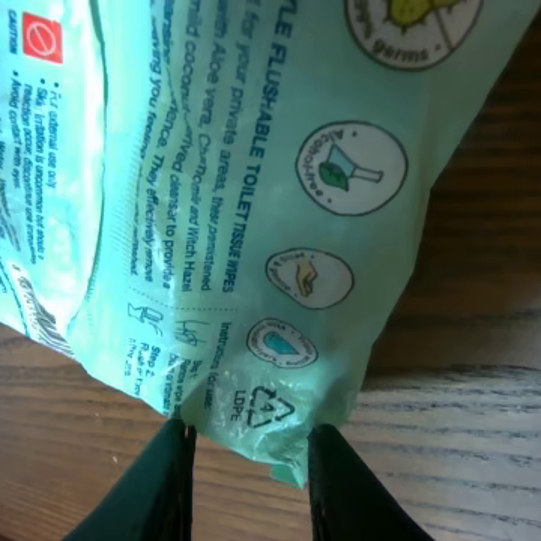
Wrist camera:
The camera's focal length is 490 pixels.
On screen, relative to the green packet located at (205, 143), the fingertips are lower.
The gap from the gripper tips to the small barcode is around 50 millimeters.
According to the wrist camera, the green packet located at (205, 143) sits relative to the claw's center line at 60 millimeters up.
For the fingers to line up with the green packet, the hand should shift 7 millimeters left.
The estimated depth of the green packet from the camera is 60 millimeters.
